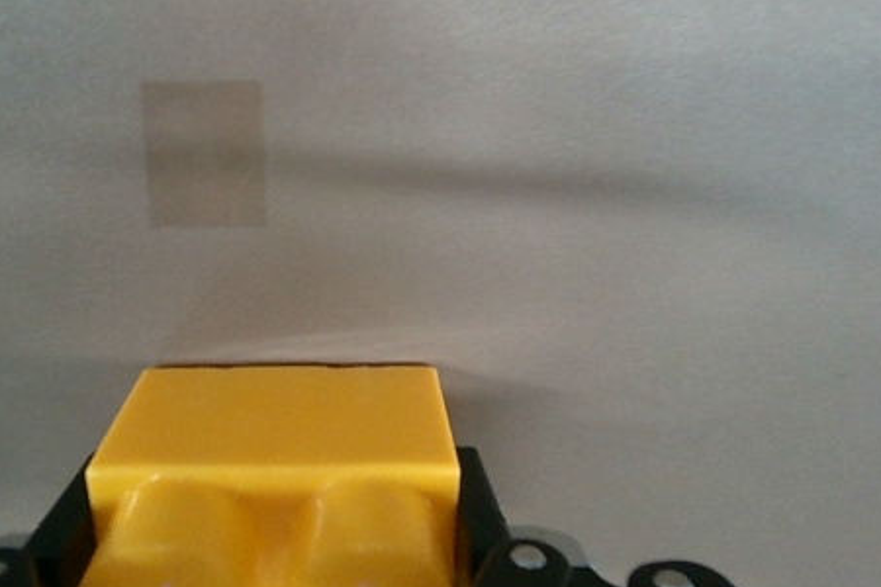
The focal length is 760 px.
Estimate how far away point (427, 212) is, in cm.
15.7
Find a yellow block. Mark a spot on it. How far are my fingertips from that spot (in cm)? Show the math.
Where the fingertips would meet: at (285, 481), depth ≈ 16.4 cm
Yellow block: at (259, 490), depth ≈ 12.6 cm
Ahead = object depth − fingertip depth = 12.6 − 16.4 = -3.8 cm
Right of the fingertips ≈ -0.2 cm
Down from the fingertips ≈ -1.3 cm
Total distance = √(ahead² + right² + down²) = √((-3.8)² + (-0.2)² + (-1.3)²) = 4.0 cm
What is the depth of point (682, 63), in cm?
15.0
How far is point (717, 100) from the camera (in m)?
0.151
